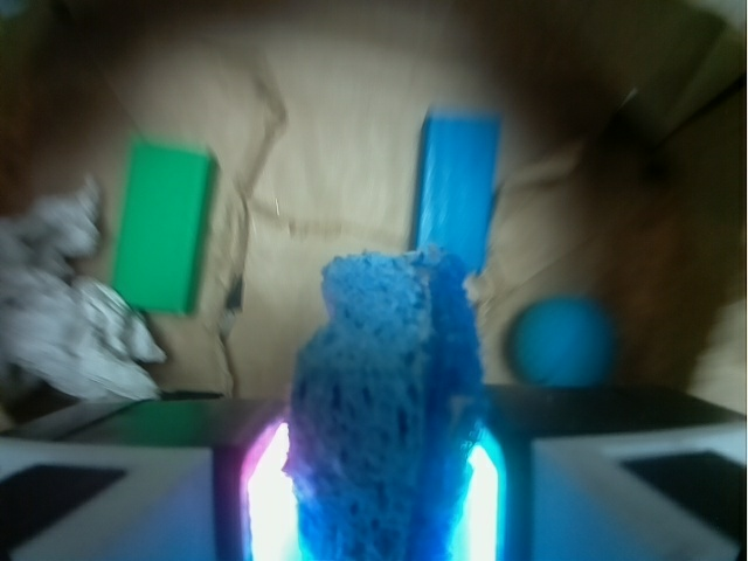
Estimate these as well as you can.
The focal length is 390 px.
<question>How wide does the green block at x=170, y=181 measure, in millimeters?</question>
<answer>about 29 millimeters</answer>
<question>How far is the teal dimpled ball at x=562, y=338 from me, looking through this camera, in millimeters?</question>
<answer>about 142 millimeters</answer>
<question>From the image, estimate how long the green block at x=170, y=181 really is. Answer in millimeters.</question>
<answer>about 60 millimeters</answer>
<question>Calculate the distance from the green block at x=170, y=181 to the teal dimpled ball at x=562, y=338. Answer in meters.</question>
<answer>about 0.156 meters</answer>
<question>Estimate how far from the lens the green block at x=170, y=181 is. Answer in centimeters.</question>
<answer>about 13.7 centimeters</answer>
